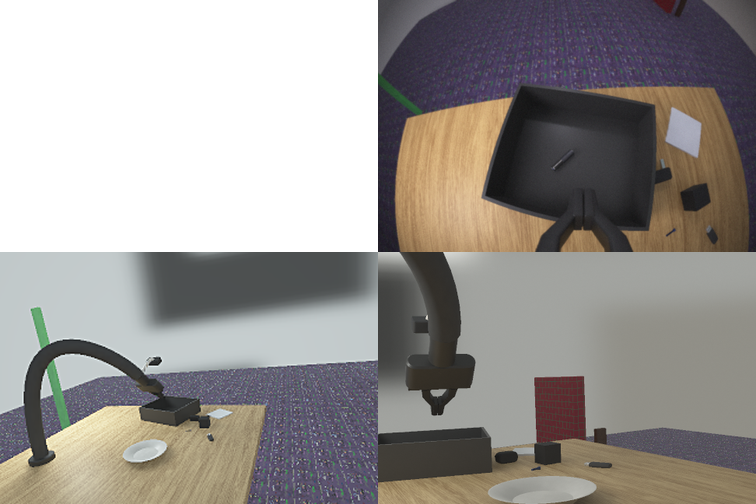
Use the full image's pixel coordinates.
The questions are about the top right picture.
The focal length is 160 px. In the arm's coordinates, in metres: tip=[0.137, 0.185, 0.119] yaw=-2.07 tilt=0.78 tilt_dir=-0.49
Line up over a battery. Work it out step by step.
Battery: pixel (562, 160)
Going straight down, the gripper lands at: (578, 195)
Gap right in the picture ≈ -0.028 m
Gap up in the picture ≈ 0.054 m
Picture right, in the arm's axes = (cos(yaw), sin(yaw)) = (cos(-2.07), sin(-2.07)) = (-0.479, -0.878)
Picture up, in the arm's axes = (-sin(yaw), cos(yaw)) = (0.878, -0.479)
Move = gap right × picture right + gap up × picture up = -0.028 × (-0.479, -0.878) + 0.054 × (0.878, -0.479) = (0.061, -0.001) m
Target = tip + move = (0.137, 0.185) + (0.061, -0.001) = (0.198, 0.184) m
Length of the move = √(0.061² + (-0.001)²) = 0.061 m
Lined up before moving (within 0.02 m)? 0.061 ≥ 0.02, so no
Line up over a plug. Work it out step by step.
Plug: pixel (663, 173)
Going straight down, the gripper lands at: (578, 195)
Gap right in the picture ≈ 0.141 m
Gap up in the picture ≈ 0.031 m
Picture right, in the arm's axes = (cos(yaw), sin(yaw)) = (cos(-2.07), sin(-2.07)) = (-0.479, -0.878)
Picture up, in the arm's axes = (-sin(yaw), cos(yaw)) = (0.878, -0.479)
Move = gap right × picture right + gap up × picture up = 0.141 × (-0.479, -0.878) + 0.031 × (0.878, -0.479) = (-0.040, -0.139) m
Target = tip + move = (0.137, 0.185) + (-0.040, -0.139) = (0.097, 0.046) m
Length of the move = √((-0.040)² + (-0.139)²) = 0.145 m
Lined up before moving (within 0.02 m)? 0.145 ≥ 0.02, so no
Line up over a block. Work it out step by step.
Block: pixel (695, 197)
Going straight down, the gripper lands at: (578, 195)
Gap right in the picture ≈ 0.197 m
Gap up in the picture ≈ -0.019 m
Picture right, in the arm's axes = (cos(yaw), sin(yaw)) = (cos(-2.07), sin(-2.07)) = (-0.479, -0.878)
Picture up, in the arm's axes = (-sin(yaw), cos(yaw)) = (0.878, -0.479)
Move = gap right × picture right + gap up × picture up = 0.197 × (-0.479, -0.878) + (-0.019) × (0.878, -0.479) = (-0.111, -0.164) m
Target = tip + move = (0.137, 0.185) + (-0.111, -0.164) = (0.026, 0.021) m
Length of the move = √((-0.111)² + (-0.164)²) = 0.198 m
Lined up before moving (within 0.02 m)? 0.198 ≥ 0.02, so no
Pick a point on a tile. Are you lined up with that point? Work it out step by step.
Tile: pixel (683, 132)
Going straight down, the gripper lands at: (578, 195)
Gap right in the picture ≈ 0.217 m
Gap up in the picture ≈ 0.115 m
Picture right, in the arm's axes = (cos(yaw), sin(yaw)) = (cos(-2.07), sin(-2.07)) = (-0.479, -0.878)
Picture up, in the arm's axes = (-sin(yaw), cos(yaw)) = (0.878, -0.479)
Move = gap right × picture right + gap up × picture up = 0.217 × (-0.479, -0.878) + 0.115 × (0.878, -0.479) = (-0.003, -0.246) m
Target = tip + move = (0.137, 0.185) + (-0.003, -0.246) = (0.134, -0.061) m
Length of the move = √((-0.003)² + (-0.246)²) = 0.246 m
Lined up (within 0.02 m)? 0.246 ≥ 0.02, so no
